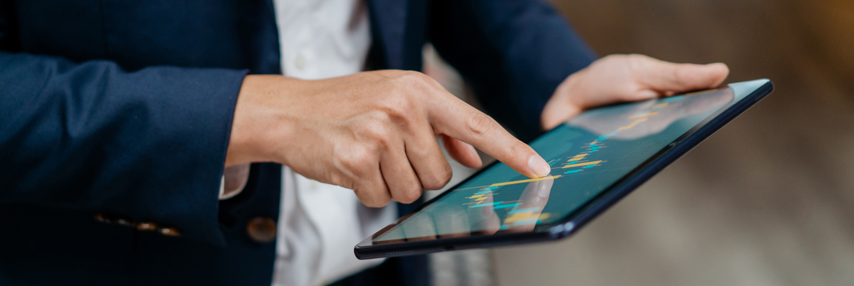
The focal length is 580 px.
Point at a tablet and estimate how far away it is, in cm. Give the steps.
Pixel: (573, 178)
Opposite edges: (358, 257), (771, 83)
Apparent span = √((771 − 358)² + (257 − 83)²) = 448 px
True span ≈ 27.0 cm
Distance = focal length × true span ÷ apparent span = 580 × 27.0 ÷ 448 = 35.0 cm
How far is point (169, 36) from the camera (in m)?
0.454
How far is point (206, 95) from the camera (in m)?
0.392
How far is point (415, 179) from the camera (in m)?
0.387
